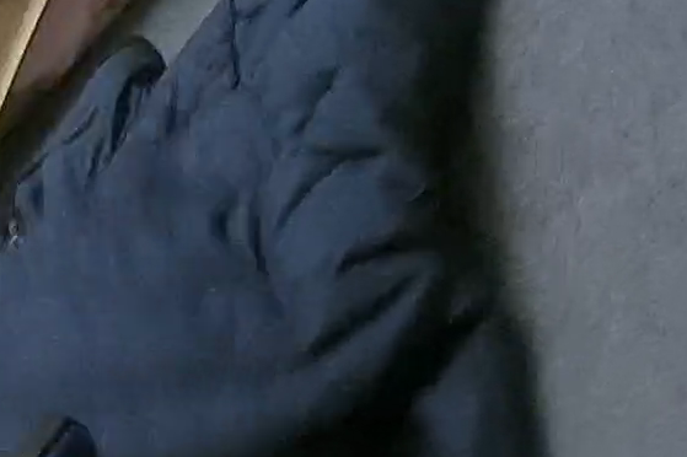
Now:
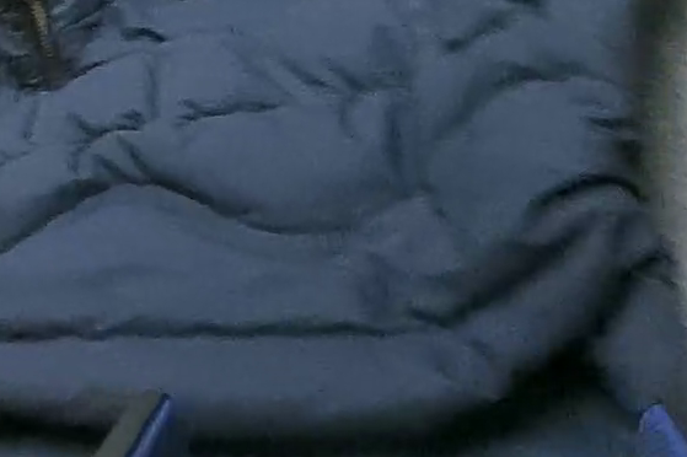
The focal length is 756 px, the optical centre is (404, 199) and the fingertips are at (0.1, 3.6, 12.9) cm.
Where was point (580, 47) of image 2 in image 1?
[352, 126]
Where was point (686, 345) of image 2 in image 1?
[512, 374]
